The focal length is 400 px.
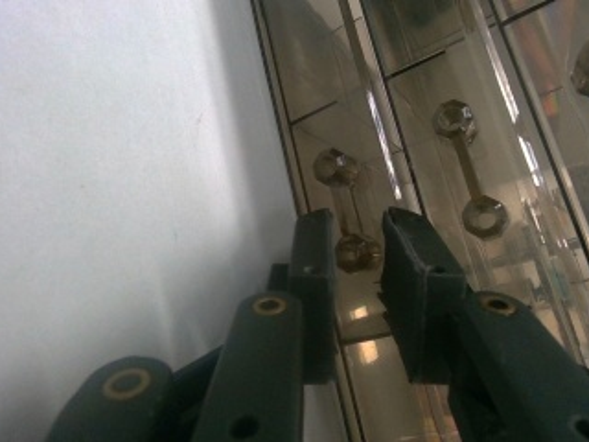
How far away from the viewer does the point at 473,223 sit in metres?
0.09

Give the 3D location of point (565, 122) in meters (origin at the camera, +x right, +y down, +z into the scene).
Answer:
(0.063, -0.023, 0.088)

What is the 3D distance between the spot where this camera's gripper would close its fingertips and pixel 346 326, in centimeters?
2.4

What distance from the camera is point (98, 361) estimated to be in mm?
63

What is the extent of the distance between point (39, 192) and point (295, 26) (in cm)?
10.0

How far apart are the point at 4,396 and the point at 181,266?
35mm

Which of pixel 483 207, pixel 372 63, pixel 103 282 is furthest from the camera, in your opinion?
pixel 372 63

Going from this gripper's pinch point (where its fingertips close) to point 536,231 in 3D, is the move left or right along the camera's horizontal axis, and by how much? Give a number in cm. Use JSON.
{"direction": "right", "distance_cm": 4.1}

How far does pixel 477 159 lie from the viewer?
98mm

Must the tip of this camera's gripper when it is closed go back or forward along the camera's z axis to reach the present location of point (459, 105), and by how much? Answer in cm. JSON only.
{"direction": "back", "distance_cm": 1.7}

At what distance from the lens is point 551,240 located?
89 millimetres

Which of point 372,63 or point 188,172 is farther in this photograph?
point 372,63

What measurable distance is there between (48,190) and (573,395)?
77 mm

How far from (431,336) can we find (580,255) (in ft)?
0.15

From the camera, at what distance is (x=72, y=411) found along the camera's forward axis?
1.86 inches

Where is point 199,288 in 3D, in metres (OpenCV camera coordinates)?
(-0.019, 0.014, 0.084)

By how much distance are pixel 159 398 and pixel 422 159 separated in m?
0.09

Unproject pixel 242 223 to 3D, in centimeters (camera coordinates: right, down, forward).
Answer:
(-1.3, 0.1, 10.2)

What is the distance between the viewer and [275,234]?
112mm

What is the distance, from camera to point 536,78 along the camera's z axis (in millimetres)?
92

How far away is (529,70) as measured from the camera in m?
0.09

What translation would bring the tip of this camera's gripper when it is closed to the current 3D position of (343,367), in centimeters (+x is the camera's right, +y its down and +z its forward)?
(-0.3, 3.5, 0.0)

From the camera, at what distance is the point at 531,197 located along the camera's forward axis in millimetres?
91

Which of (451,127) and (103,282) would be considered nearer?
(103,282)

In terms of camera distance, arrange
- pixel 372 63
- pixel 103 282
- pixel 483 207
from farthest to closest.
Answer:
pixel 372 63, pixel 483 207, pixel 103 282

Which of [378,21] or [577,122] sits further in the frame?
[378,21]

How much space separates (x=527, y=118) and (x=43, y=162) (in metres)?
0.10
